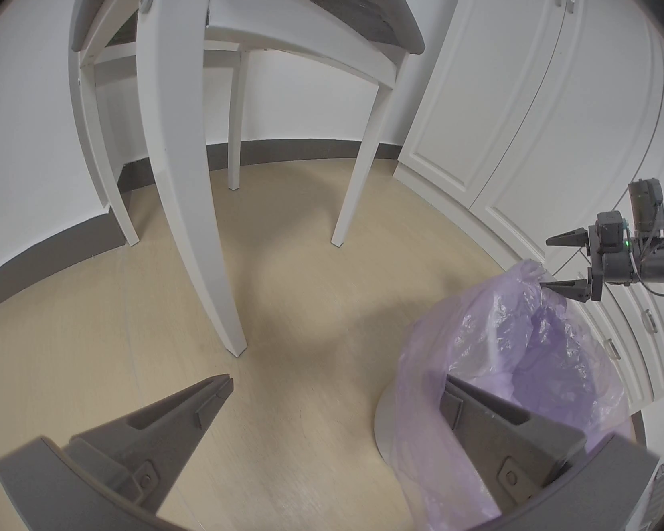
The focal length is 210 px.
How far back from the lens is the spot at column 230, row 272?
Options: 382 millimetres | 217 millimetres | 124 millimetres
Answer: 382 millimetres
How far off is the spot at column 227, row 322 from whoever took this picture?
Options: 206 millimetres | 96 millimetres
Answer: 206 millimetres
I need to know: is the spot at column 396, row 354 over 800 millimetres from the camera?
Options: Yes | No
Answer: No
In the actual world, the spot at column 214, row 127 is how far from the spot at column 230, row 272?
Options: 782 millimetres | 524 millimetres | 1166 millimetres
Answer: 524 millimetres
From this vantage point, how far off is the spot at column 391, row 219?
Options: 311 millimetres | 673 millimetres
Answer: 673 millimetres
If I drew a straight line from the spot at column 483, row 162 to the spot at column 396, row 354, how long would it be?
Options: 338 millimetres | 3535 millimetres | 1616 millimetres | 738 millimetres
Answer: 738 millimetres
